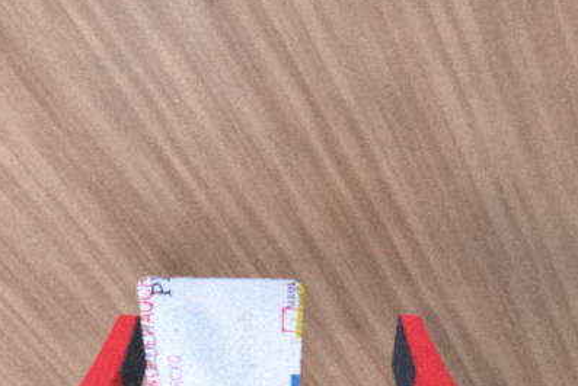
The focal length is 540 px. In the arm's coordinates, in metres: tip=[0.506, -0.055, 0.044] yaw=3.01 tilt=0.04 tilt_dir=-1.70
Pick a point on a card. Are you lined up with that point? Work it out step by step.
Card: pixel (223, 367)
Spot straight below the gripper: (270, 284)
Gap right in the image ≈ -0.016 m
Gap up in the image ≈ -0.035 m
Image right, in the arm's axes = (cos(yaw), sin(yaw)) = (cos(3.01), sin(3.01)) = (-0.991, 0.131)
Image up, in the arm's axes = (-sin(yaw), cos(yaw)) = (-0.131, -0.991)
Move = gap right · image right + gap up · image up = -0.016 · (-0.991, 0.131) + (-0.035) · (-0.131, -0.991) = (0.020, 0.033) m
Goal = tip + move = (0.506, -0.055) + (0.020, 0.033) = (0.526, -0.022) m
Distance to move = √(0.020² + 0.033²) = 0.039 m
Lined up (within 0.02 m)? 0.039 ≥ 0.02, so no
